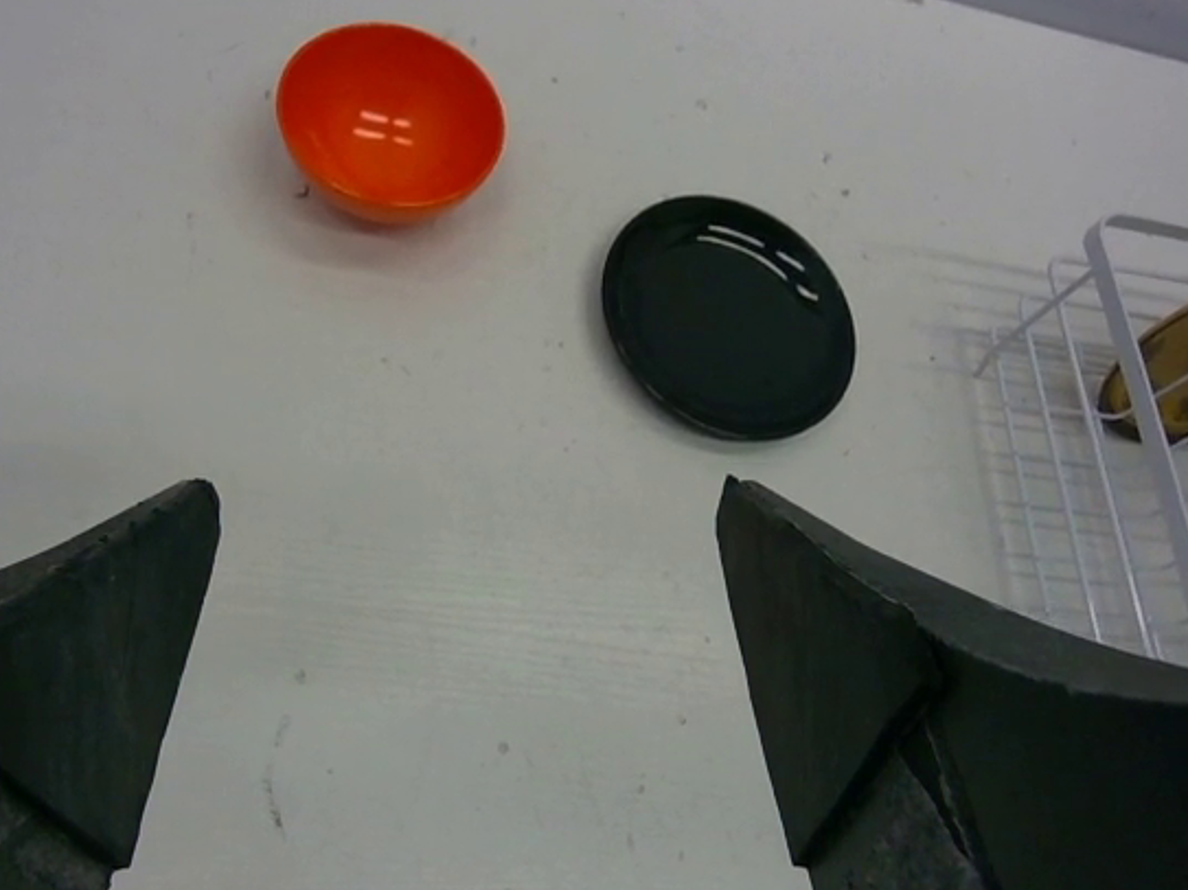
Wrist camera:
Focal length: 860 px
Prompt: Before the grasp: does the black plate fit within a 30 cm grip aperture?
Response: Yes

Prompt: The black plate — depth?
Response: 47.2 cm

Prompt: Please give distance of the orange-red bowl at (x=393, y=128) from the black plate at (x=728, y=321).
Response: 21.0 cm

